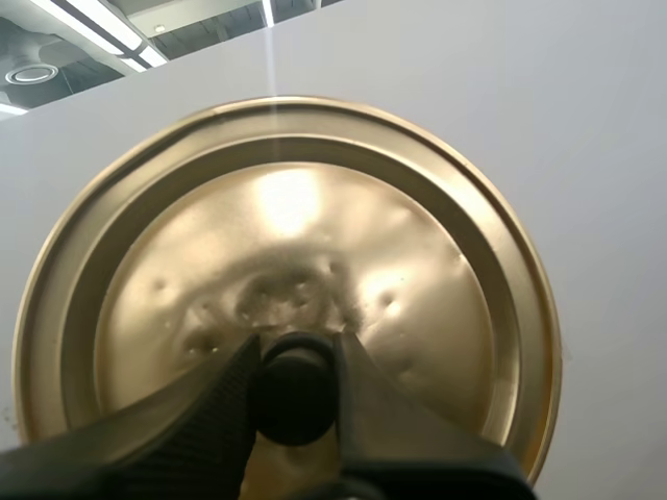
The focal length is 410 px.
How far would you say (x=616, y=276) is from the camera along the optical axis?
0.905 ft

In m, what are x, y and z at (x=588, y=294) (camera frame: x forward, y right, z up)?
(0.274, 0.169, -0.031)

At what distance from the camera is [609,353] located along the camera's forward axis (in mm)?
268

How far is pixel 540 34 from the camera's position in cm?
30.1

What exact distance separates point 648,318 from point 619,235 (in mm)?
58

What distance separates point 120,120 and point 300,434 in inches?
10.18

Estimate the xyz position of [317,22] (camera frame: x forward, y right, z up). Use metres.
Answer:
(0.294, -0.017, 0.166)

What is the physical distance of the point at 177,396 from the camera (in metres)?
0.082

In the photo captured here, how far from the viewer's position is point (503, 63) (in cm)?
29.7

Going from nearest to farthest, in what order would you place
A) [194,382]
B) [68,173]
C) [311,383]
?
1. [194,382]
2. [311,383]
3. [68,173]

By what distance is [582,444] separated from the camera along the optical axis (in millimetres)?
258

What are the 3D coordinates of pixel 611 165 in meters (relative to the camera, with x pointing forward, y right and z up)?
(0.288, 0.194, 0.060)

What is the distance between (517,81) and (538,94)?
0.058 ft

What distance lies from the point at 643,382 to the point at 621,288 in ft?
0.207

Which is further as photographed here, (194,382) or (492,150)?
(492,150)

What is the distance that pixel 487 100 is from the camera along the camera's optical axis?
0.292 meters

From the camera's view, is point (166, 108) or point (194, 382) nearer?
point (194, 382)

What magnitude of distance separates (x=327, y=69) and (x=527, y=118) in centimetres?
14.9

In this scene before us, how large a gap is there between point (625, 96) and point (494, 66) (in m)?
0.099

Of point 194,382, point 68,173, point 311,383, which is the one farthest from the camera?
point 68,173

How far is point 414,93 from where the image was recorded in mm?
291

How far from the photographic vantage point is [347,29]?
0.295m

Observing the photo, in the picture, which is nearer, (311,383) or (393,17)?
(311,383)
